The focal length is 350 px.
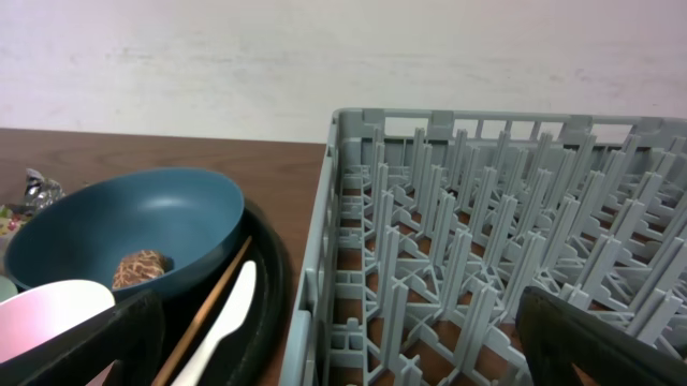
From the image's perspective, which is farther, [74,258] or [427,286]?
[74,258]

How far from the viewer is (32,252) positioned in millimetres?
313

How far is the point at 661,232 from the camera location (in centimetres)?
38.6

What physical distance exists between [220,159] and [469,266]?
1.356ft

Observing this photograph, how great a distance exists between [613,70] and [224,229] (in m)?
0.601

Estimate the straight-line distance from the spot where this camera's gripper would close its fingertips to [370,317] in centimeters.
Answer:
20.4

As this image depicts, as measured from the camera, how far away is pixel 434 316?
0.286 m

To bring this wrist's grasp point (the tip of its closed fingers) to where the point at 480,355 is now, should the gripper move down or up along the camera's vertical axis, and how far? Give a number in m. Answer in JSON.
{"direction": "down", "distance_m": 0.093}

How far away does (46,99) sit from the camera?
0.641 m

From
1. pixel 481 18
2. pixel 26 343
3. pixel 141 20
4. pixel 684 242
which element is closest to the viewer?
pixel 26 343

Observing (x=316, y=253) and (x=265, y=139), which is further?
(x=265, y=139)

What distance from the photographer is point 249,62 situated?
570mm

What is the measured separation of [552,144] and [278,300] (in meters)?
0.401

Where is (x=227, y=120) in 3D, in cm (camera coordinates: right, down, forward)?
(-20.3, -12.7, 62.4)

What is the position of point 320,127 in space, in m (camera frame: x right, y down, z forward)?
(-0.035, -0.113, 0.612)

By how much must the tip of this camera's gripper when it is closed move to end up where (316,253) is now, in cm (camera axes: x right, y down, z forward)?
(-1.5, 0.4, 12.6)

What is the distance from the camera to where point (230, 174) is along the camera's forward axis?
0.522m

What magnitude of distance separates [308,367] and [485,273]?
0.217m

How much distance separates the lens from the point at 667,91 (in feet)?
1.736

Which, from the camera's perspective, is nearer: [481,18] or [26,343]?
[26,343]

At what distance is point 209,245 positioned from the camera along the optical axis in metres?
0.370

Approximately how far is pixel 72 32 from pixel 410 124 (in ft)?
1.901

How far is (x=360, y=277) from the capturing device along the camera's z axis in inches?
12.63

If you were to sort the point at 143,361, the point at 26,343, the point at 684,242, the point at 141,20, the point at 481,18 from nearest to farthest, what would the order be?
the point at 143,361 → the point at 26,343 → the point at 684,242 → the point at 481,18 → the point at 141,20

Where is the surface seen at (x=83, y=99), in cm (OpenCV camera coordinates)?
(-47.2, -17.0, 63.3)

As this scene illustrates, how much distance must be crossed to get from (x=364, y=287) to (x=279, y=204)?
0.191 m

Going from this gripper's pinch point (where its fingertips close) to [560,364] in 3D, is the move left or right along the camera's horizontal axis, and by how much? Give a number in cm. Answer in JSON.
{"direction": "right", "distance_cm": 5.0}
